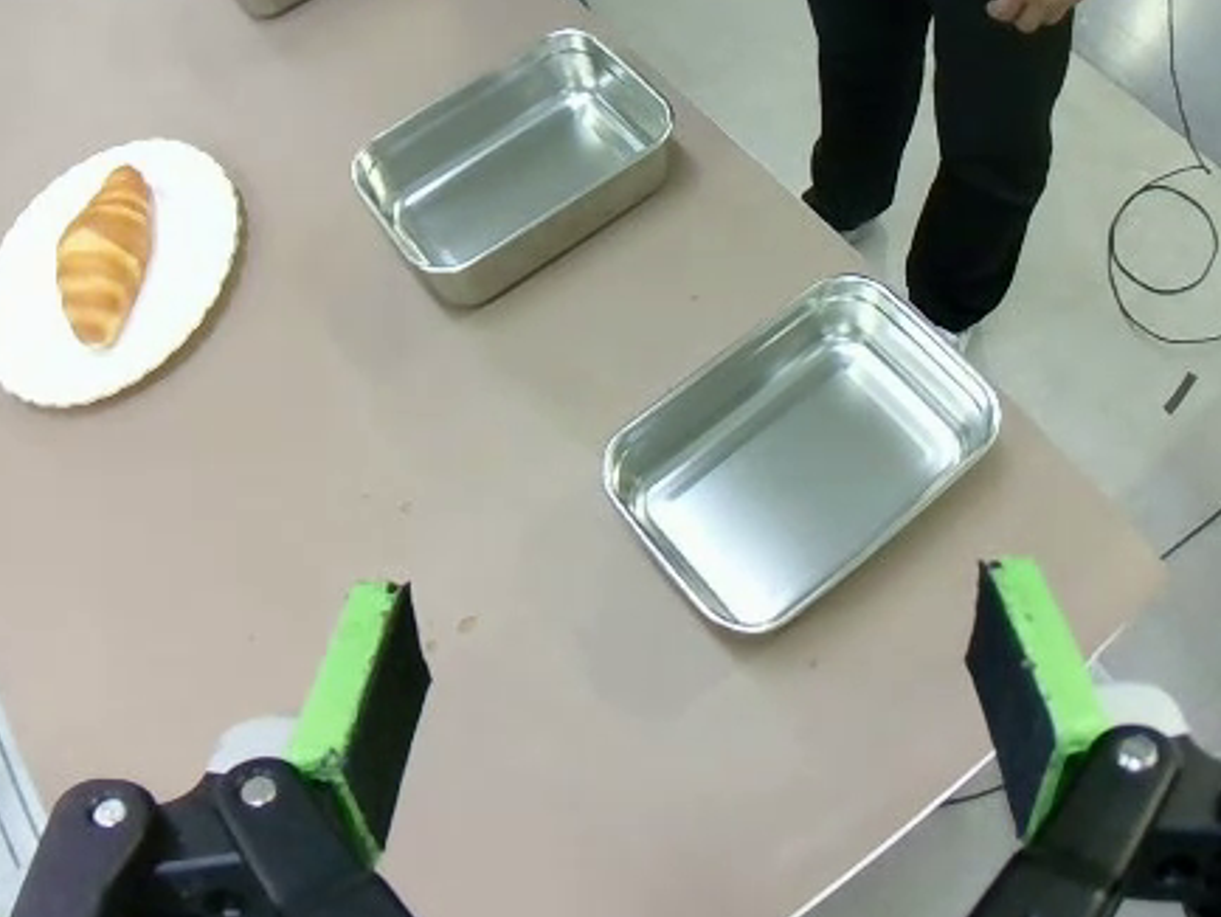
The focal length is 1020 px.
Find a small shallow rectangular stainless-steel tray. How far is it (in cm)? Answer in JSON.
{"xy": [769, 476], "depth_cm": 54.6}
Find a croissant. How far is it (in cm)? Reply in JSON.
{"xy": [108, 246], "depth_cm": 62.9}
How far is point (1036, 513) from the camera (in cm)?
51.8
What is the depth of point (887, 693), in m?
0.48
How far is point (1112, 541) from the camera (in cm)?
50.3
